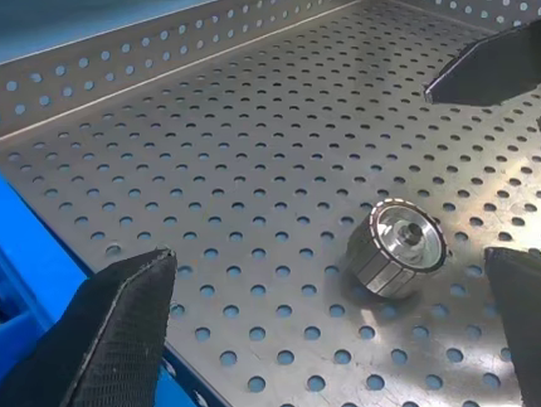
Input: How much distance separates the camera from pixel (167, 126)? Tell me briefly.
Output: 301 mm, roughly.
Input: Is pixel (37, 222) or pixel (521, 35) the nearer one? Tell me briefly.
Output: Going with pixel (37, 222).
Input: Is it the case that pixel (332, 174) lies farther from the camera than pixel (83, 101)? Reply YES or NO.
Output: NO
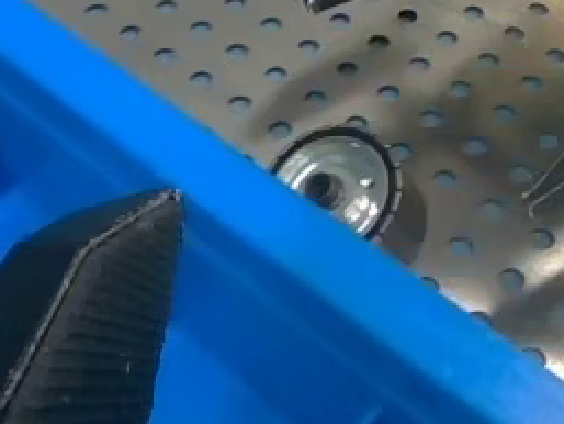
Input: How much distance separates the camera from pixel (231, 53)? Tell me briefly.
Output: 261 mm, roughly.
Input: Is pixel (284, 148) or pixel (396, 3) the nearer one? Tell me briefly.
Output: Going with pixel (284, 148).
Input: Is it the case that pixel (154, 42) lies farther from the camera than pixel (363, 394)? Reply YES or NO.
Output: YES
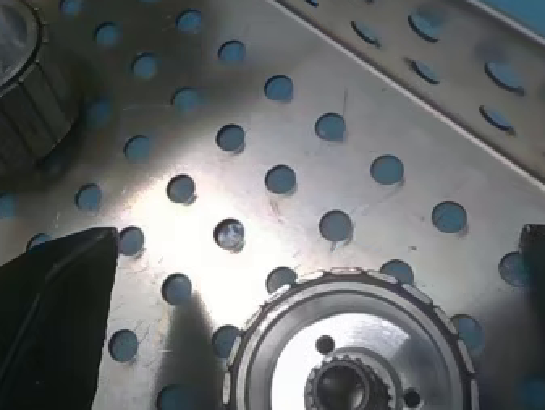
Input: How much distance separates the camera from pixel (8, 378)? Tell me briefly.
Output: 63 mm, roughly.
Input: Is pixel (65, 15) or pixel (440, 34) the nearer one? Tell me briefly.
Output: Going with pixel (440, 34).
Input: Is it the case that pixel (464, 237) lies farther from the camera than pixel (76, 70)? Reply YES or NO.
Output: NO
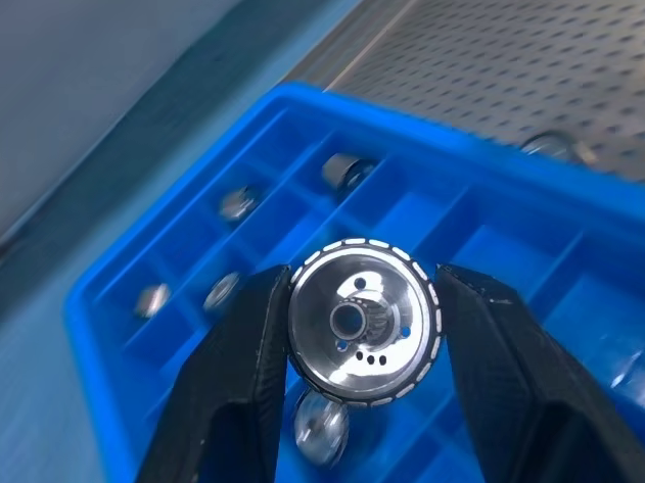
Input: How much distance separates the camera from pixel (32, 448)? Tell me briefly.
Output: 304 mm, roughly.
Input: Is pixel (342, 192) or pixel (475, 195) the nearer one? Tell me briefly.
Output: Going with pixel (475, 195).
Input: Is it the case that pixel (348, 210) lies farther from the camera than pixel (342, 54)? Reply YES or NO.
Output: NO
